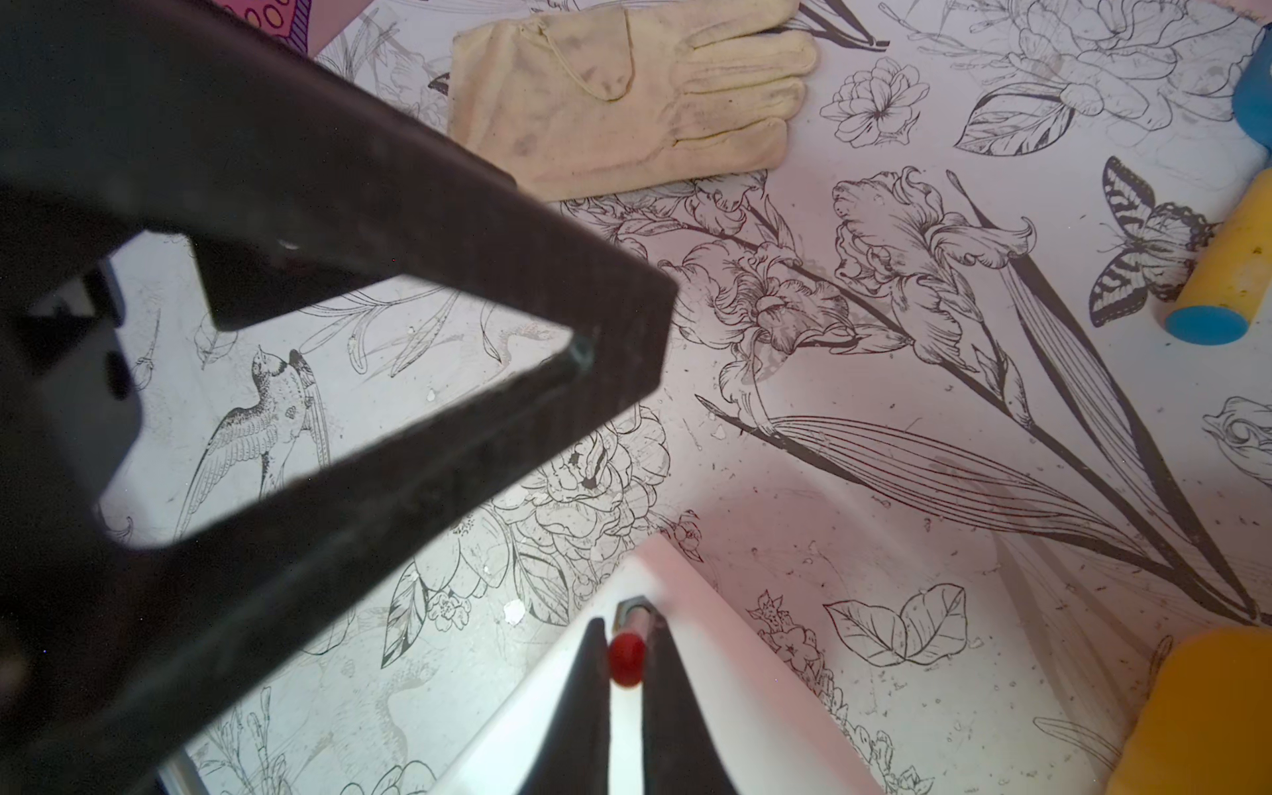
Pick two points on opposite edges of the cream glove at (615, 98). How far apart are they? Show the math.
Physical size ~ 23.4 cm
Edges: (449, 120), (805, 74)
Size in the image = sqrt((805 - 449)**2 + (120 - 74)**2) = 359 px
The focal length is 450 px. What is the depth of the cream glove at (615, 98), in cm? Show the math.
Distance = focal length * physical size / size in the image = 450 * 23.4 / 359 = 29.3 cm
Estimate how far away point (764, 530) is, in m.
0.234
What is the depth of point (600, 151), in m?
0.291
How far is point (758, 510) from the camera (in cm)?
23.7
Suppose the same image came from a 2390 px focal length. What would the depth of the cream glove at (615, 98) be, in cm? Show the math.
Distance = focal length * physical size / size in the image = 2390 * 23.4 / 359 = 155.8 cm
